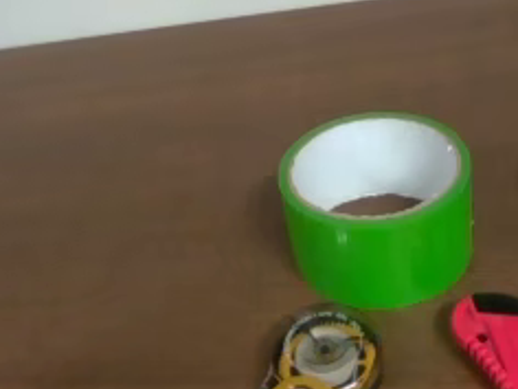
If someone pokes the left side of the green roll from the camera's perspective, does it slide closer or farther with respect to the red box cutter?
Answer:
closer
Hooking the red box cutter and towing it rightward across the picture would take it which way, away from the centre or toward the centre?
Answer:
away from the centre
